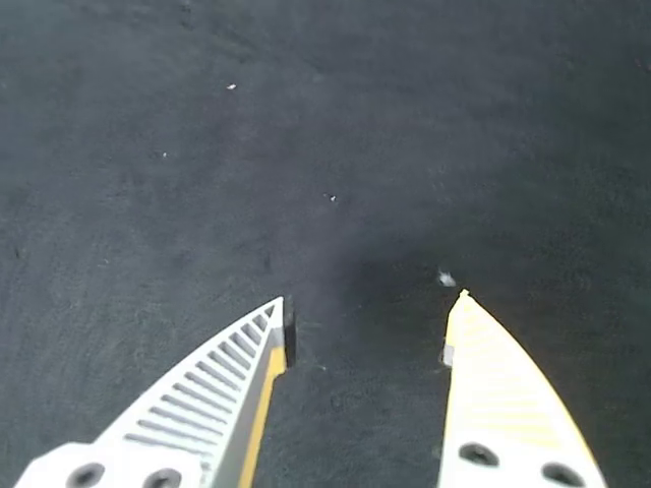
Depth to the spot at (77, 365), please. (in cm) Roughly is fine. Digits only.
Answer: 17
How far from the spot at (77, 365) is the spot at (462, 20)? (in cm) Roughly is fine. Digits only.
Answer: 18
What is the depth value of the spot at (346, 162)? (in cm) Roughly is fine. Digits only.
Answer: 16
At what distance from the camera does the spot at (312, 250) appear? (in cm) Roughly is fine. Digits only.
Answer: 16
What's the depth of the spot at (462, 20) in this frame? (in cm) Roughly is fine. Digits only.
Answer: 16
